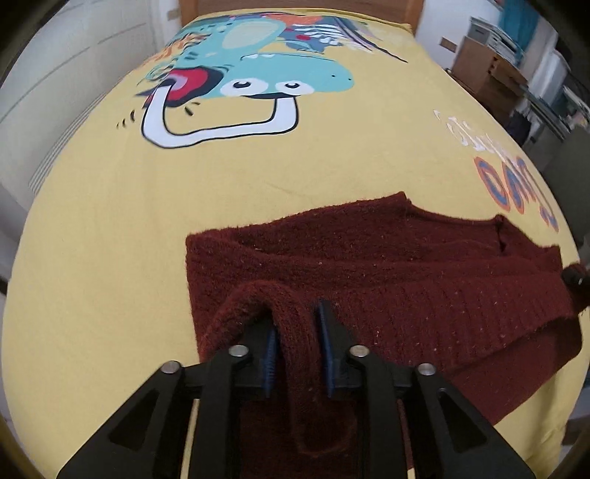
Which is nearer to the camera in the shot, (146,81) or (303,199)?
(303,199)

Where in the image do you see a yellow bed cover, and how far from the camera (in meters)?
(228, 184), 0.168 meters

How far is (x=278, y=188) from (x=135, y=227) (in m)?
0.12

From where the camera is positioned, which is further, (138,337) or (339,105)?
(339,105)

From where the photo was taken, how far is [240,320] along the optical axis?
0.10 m

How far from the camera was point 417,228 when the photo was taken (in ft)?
0.50

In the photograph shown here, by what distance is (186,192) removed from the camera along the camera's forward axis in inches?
6.38

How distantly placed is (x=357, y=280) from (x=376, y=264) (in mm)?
18

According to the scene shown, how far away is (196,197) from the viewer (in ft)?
0.53

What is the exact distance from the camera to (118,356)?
104 millimetres

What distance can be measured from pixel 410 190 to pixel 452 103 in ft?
1.37

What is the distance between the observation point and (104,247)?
13.6cm

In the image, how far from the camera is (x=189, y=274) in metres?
0.13

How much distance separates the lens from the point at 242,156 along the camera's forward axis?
0.18 metres

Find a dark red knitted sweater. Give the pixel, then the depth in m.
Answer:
(386,264), 0.134 m

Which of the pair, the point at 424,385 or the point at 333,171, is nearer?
the point at 424,385

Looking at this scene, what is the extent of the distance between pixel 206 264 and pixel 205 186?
76mm

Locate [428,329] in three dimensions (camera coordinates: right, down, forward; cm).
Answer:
(7.6, 4.7, 10.9)

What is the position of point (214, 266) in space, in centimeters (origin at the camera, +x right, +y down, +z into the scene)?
(-4.6, 1.0, 12.2)
